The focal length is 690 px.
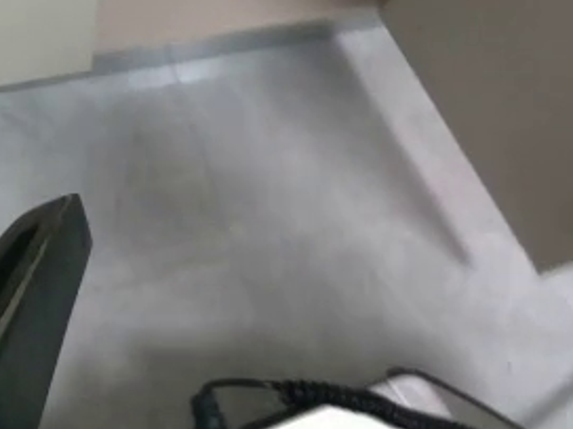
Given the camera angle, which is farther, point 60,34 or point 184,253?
point 184,253

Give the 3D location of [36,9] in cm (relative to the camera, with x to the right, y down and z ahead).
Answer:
(-21.5, -17.7, 60.2)

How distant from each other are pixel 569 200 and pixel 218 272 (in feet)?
1.335

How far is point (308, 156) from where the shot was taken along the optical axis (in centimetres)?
90.7

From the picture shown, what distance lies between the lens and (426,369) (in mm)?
869

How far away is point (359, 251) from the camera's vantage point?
89.3 centimetres

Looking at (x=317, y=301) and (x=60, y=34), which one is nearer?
(x=60, y=34)

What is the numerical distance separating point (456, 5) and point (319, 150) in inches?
10.11

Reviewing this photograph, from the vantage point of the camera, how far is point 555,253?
0.776m

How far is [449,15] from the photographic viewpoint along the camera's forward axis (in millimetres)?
771

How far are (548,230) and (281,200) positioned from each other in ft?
1.064

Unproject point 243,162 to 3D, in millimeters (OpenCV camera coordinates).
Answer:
(-54, -65, 879)

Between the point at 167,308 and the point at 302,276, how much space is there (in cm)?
17.2

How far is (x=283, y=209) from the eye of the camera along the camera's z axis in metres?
0.877

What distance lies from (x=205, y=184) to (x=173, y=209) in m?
0.052

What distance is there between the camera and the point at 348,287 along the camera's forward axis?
34.43 inches

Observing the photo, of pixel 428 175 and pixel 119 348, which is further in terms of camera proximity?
pixel 428 175

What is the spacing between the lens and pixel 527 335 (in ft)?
3.061

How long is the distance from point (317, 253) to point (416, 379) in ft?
0.923

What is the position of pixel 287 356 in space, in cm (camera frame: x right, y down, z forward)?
(0.2, 17.2, 82.5)

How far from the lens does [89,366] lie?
29.81 inches
